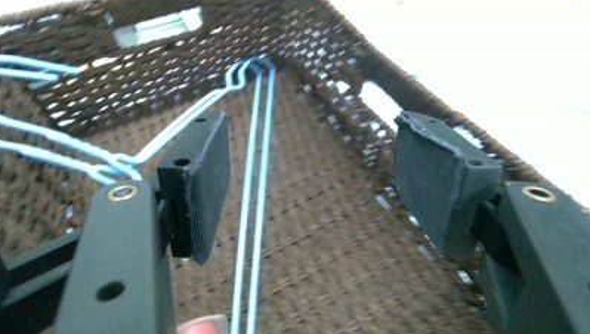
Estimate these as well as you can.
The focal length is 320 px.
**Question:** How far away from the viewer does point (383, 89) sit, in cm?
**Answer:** 24.1

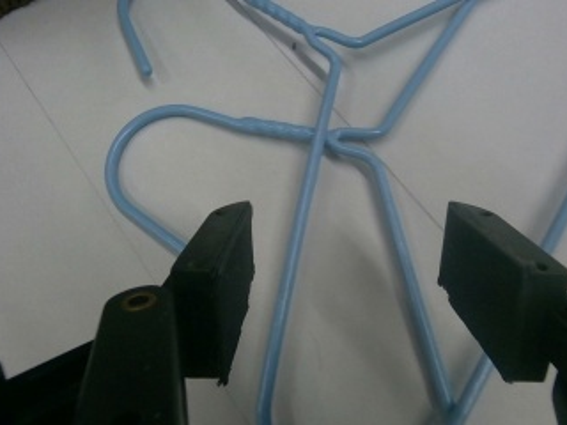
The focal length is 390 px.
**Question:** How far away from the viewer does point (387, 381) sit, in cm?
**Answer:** 12.2

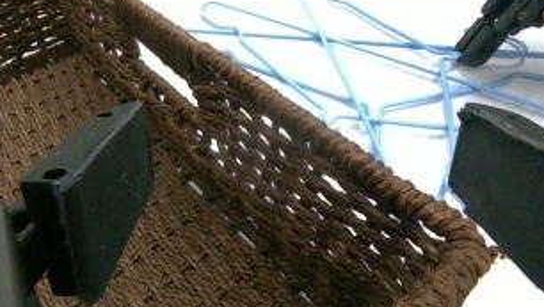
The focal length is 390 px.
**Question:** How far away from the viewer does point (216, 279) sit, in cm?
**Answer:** 21.8

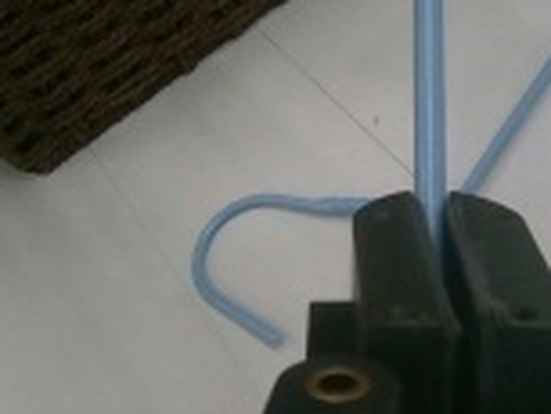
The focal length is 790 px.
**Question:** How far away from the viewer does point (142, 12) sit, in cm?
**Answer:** 32.8

